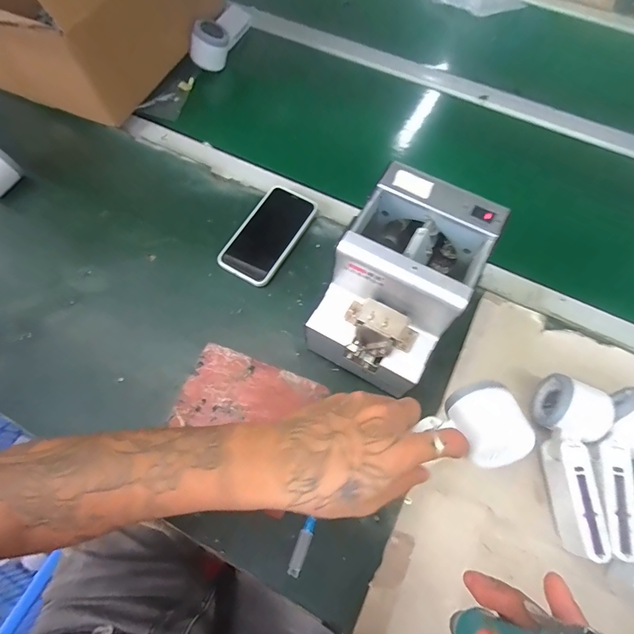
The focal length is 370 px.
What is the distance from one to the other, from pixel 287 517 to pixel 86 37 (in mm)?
735

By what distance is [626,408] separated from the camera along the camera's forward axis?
14.60 inches

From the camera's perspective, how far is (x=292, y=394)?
1.251ft

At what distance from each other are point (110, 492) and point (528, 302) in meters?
0.479

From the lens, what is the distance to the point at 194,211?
521 millimetres

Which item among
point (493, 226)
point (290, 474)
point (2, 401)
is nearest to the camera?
point (290, 474)

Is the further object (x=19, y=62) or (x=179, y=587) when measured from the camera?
(x=19, y=62)

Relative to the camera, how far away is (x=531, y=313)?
46.3cm

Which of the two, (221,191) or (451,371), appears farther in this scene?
(221,191)

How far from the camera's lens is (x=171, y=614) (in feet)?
1.425

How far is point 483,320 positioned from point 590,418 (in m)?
0.148

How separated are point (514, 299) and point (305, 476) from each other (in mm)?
364

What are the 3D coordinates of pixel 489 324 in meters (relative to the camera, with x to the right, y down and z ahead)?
(0.215, 0.009, 0.460)

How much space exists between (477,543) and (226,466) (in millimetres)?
277

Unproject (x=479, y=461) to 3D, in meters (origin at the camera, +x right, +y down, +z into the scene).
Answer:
(0.133, 0.118, 0.303)

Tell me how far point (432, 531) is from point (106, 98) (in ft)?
2.860

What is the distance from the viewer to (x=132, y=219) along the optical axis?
49.9cm

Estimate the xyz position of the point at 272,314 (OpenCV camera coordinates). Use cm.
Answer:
(-5.7, -0.3, 46.9)

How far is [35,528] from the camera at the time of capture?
24.7 centimetres

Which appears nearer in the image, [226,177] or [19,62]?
[226,177]

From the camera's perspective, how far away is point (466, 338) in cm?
45.2

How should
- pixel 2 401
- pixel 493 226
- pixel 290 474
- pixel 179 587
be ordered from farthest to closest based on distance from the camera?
pixel 179 587 → pixel 2 401 → pixel 493 226 → pixel 290 474

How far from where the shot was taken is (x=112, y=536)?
19.58 inches
